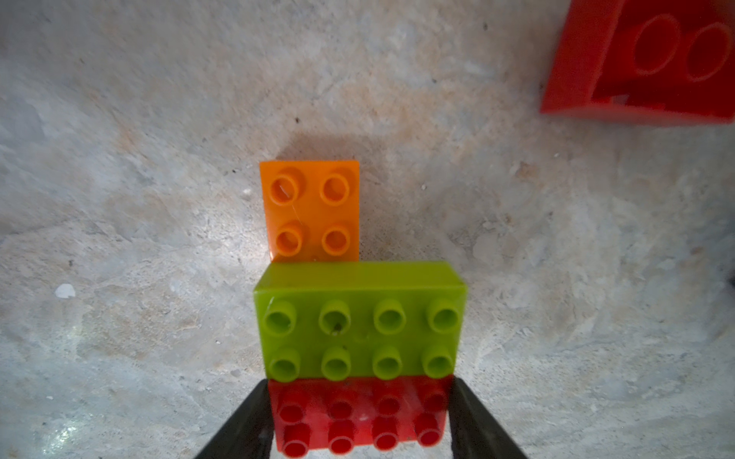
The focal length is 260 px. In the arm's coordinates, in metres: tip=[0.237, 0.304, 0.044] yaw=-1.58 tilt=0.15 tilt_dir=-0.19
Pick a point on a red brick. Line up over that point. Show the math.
Red brick: at (358, 425)
Where the gripper would land: (358, 389)
Offset right in the image: about 0.001 m
Offset up in the image: about -0.006 m
Image right, in the arm's axes = (cos(yaw), sin(yaw)) = (cos(-1.58), sin(-1.58)) = (-0.009, -1.000)
Image up, in the arm's axes = (-sin(yaw), cos(yaw)) = (1.000, -0.009)
Move = offset right * image right + offset up * image up = 0.001 * (-0.009, -1.000) + (-0.006) * (1.000, -0.009) = (-0.006, -0.001) m
Target = tip + move = (0.237, 0.304) + (-0.006, -0.001) = (0.231, 0.303) m
Distance to move = sqrt((-0.006)^2 + (-0.001)^2) = 0.006 m
Already lined up (within 0.02 m)? 0.006 < 0.02, so yes
